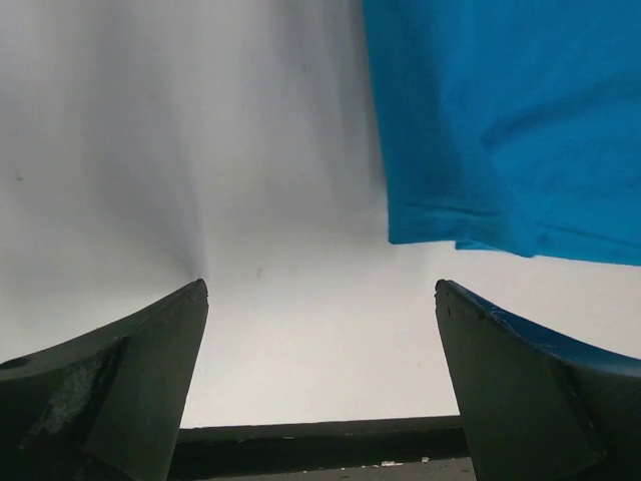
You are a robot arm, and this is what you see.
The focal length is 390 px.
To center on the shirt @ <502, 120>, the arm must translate right.
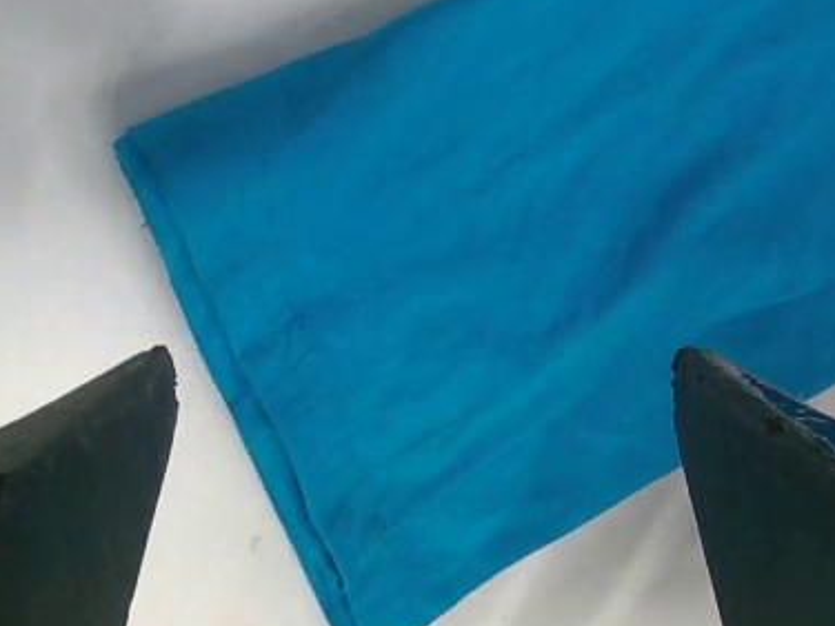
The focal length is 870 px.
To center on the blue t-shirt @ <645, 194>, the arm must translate right.
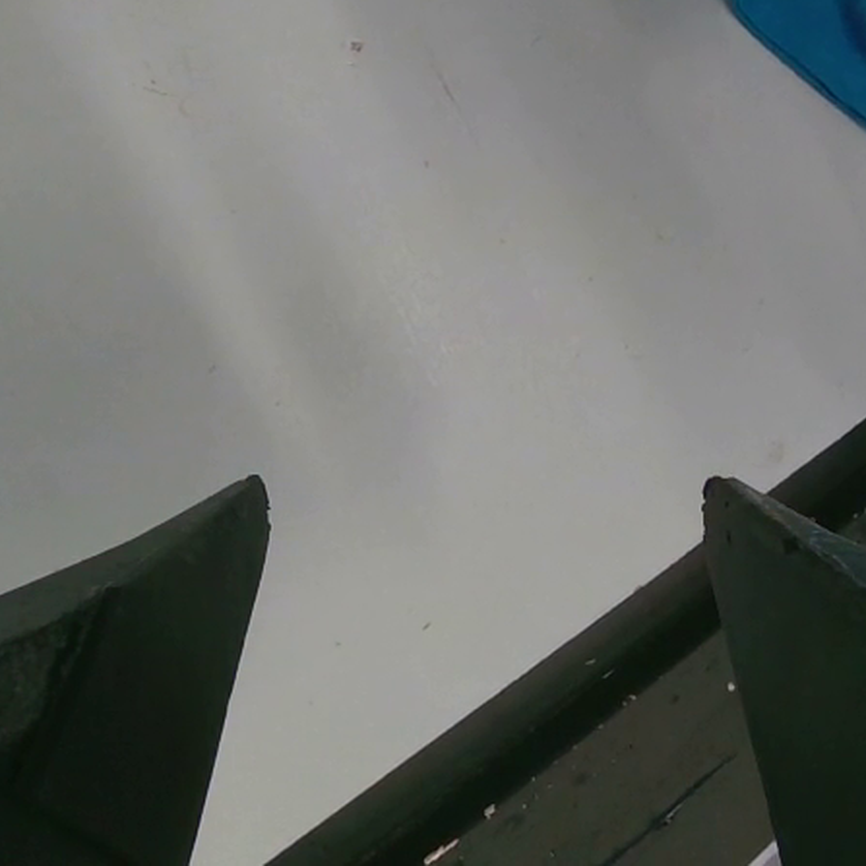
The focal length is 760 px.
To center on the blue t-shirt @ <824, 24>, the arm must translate right.
